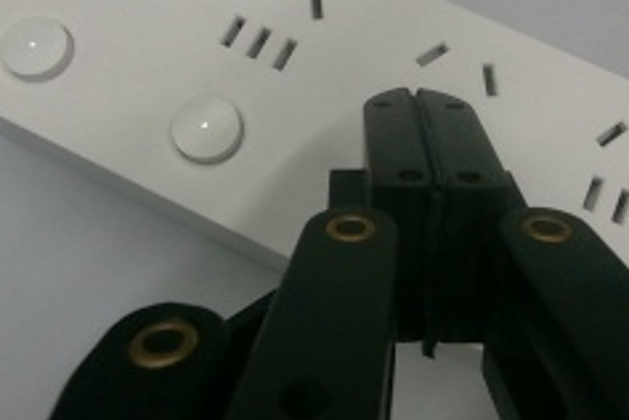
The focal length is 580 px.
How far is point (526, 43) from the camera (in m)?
0.129
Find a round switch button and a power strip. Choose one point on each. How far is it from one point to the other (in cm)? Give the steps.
Round switch button: pixel (205, 118), depth ≈ 11.9 cm
Power strip: pixel (163, 38), depth ≈ 12.6 cm
Offset across the image ≈ 2.1 cm
Depth offset = 12.6 - 11.9 = 0.7 cm
Distance = √(offset across the image² + depth offset²) = √(2.1² + 0.7²) = 2.2 cm
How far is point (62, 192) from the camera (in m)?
0.146
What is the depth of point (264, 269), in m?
0.142
